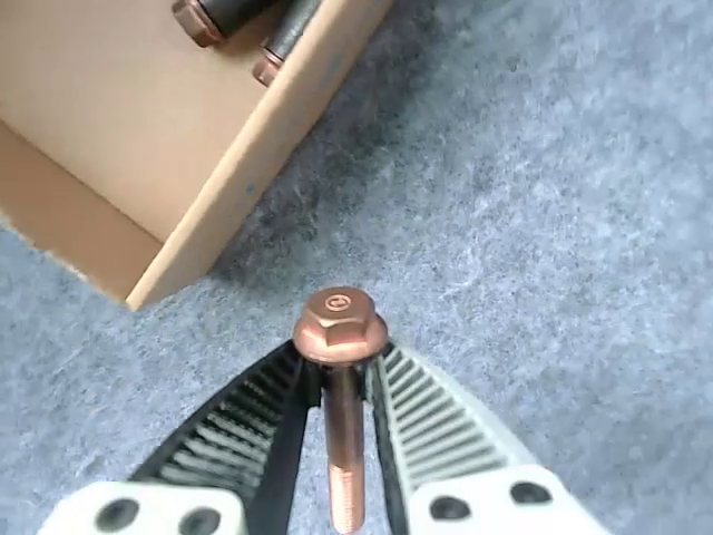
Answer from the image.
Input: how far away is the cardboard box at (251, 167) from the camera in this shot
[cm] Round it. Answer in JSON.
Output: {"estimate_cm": 15}
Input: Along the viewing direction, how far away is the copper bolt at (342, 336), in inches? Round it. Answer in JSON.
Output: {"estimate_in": 5}
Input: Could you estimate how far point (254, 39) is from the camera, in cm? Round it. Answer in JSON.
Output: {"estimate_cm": 18}
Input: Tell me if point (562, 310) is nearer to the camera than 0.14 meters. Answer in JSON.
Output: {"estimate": false}
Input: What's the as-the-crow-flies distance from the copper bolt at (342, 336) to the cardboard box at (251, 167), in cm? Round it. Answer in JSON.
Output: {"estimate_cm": 6}
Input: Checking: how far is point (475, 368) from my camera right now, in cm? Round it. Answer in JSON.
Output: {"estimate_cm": 19}
